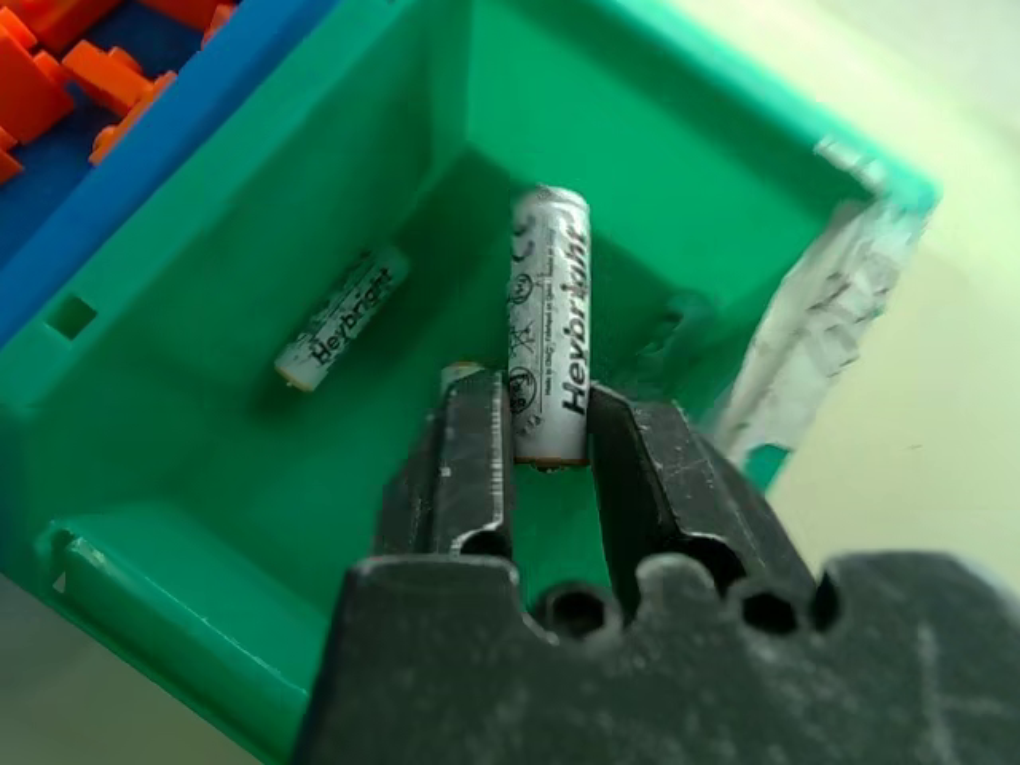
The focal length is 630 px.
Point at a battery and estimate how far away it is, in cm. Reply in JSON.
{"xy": [547, 317], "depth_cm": 11.4}
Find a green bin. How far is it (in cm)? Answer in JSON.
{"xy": [239, 528], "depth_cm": 17.4}
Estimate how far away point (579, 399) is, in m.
0.111
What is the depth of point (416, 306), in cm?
19.9
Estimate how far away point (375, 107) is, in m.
0.142
